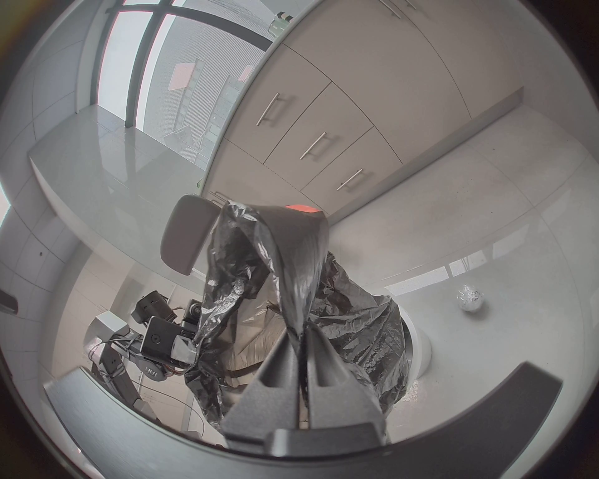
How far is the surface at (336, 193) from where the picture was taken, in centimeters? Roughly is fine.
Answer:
around 77 cm
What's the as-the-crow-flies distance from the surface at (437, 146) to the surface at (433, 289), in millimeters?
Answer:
around 577 mm
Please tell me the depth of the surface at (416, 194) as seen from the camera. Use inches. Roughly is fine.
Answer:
around 24 in
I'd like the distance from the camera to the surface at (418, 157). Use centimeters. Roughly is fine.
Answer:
around 56 cm
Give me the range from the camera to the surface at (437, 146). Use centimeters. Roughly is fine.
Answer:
around 49 cm
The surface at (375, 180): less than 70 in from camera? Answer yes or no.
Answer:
yes
